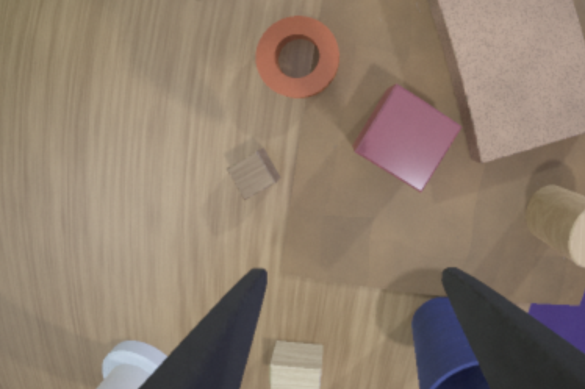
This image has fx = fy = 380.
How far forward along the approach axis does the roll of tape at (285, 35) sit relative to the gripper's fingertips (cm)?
13.9 centimeters
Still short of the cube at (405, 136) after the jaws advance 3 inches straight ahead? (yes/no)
Yes
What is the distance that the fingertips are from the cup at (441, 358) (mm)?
131 millimeters
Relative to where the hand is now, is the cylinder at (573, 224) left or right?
Right
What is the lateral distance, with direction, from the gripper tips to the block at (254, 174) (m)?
0.063 meters to the left
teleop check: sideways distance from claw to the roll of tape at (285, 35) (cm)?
4.0 centimeters to the left
